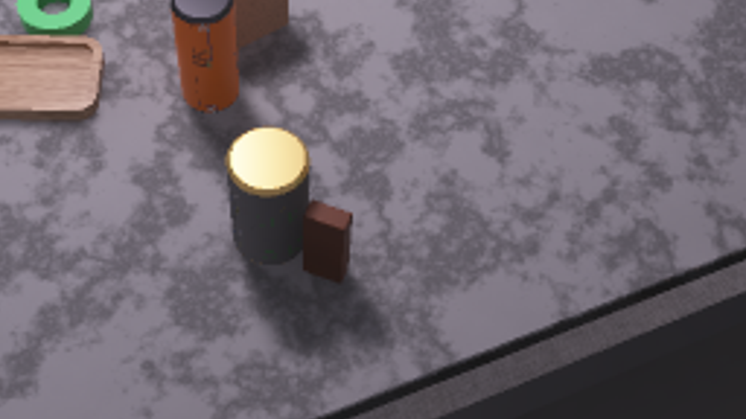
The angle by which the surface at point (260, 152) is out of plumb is 90°.
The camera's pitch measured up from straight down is 31°.
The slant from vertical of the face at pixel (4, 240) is 90°.
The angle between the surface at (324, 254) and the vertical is 0°.
